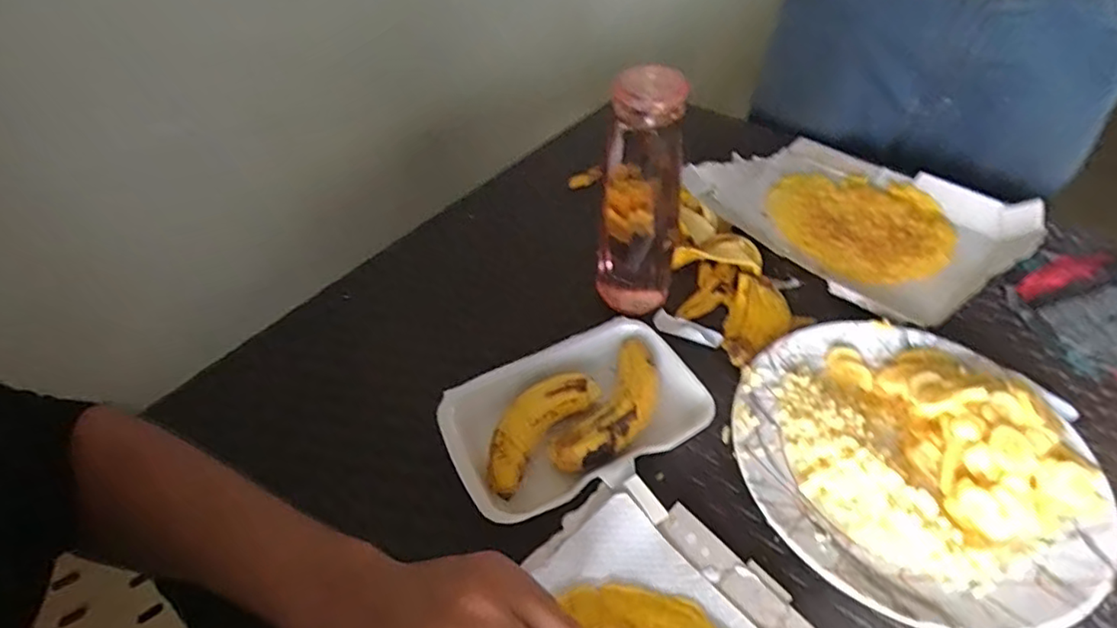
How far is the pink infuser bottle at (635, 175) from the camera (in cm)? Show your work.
Opposite edges: (653, 65), (629, 316)
Physical size ~ 19.5 cm
Apparent size = sqrt((653 - 629)**2 + (316 - 65)**2) = 252 px
Focal length ~ 590 px
Depth = focal length * physical size / apparent size = 590 * 19.5 / 252 = 45.7 cm
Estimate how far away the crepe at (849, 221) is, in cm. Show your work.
Opposite edges: (765, 209), (958, 237)
Physical size ~ 19.2 cm
Apparent size = sqrt((958 - 765)**2 + (237 - 209)**2) = 195 px
Depth = focal length * physical size / apparent size = 590 * 19.2 / 195 = 58.1 cm
